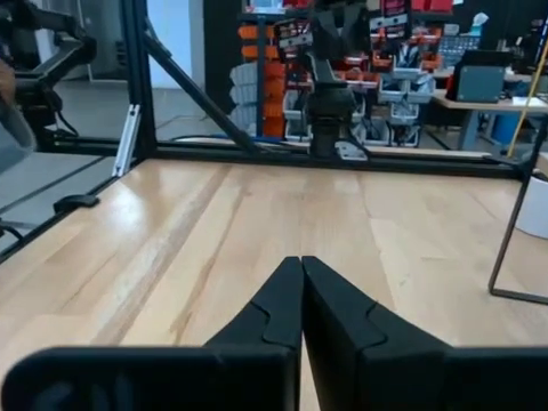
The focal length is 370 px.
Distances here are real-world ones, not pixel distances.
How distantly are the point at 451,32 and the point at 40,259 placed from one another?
2.434 meters

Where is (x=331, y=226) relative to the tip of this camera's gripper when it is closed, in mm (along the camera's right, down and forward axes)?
(70, 9, 393)

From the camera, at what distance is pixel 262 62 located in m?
2.614

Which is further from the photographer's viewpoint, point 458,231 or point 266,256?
point 458,231

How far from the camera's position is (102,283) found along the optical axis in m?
0.369

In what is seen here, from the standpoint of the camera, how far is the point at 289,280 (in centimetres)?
8.7

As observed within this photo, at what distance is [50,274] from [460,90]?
7.260ft

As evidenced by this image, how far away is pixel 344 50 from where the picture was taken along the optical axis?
18.47 inches

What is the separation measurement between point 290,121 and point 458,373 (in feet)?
8.244

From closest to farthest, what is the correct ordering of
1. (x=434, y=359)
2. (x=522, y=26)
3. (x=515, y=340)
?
(x=434, y=359) → (x=515, y=340) → (x=522, y=26)

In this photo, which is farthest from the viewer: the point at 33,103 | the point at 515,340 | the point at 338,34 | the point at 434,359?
the point at 33,103

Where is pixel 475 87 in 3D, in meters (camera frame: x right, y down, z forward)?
(1.100, -0.646, 2.041)

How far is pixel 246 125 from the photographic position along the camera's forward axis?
289.0cm

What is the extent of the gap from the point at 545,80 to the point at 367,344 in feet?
9.931

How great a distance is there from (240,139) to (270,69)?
2.094 meters

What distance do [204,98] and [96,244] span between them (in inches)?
14.71

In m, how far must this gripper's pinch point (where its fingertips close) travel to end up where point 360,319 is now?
0.043

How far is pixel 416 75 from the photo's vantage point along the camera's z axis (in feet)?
6.884

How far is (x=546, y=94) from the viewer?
7.758ft

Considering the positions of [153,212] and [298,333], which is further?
[153,212]

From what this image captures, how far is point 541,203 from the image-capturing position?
1.554 ft

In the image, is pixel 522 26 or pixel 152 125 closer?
pixel 152 125

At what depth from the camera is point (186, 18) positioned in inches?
163.04

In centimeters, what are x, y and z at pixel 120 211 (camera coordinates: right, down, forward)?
(-22.1, 0.9, 52.3)

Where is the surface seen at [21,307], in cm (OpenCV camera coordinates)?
(-23.4, 9.4, 33.0)

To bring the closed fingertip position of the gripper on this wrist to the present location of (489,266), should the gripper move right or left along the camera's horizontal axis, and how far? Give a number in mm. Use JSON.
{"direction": "right", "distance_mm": 236}

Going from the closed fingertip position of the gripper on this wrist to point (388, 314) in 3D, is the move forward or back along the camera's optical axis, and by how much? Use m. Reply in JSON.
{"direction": "back", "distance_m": 0.039}
